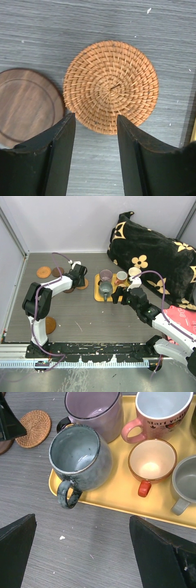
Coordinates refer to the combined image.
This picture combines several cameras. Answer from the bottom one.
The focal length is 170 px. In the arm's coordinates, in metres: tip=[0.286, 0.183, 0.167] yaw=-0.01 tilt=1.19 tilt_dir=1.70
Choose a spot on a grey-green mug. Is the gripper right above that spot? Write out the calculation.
Grey-green mug: pixel (79, 457)
Where the gripper would land: (112, 533)
Gap right in the image: about -0.051 m
Gap up in the image: about 0.140 m
Image right, in the arm's axes = (cos(yaw), sin(yaw)) = (cos(-0.01), sin(-0.01)) = (1.000, -0.010)
Image up, in the arm's axes = (-sin(yaw), cos(yaw)) = (0.010, 1.000)
Move = gap right * image right + gap up * image up = -0.051 * (1.000, -0.010) + 0.140 * (0.010, 1.000) = (-0.050, 0.141) m
Goal = tip + move = (0.286, 0.183) + (-0.050, 0.141) = (0.236, 0.324) m
Distance to move = sqrt((-0.050)^2 + 0.141^2) = 0.150 m
Lined up (within 0.02 m)? 0.150 >= 0.02, so no
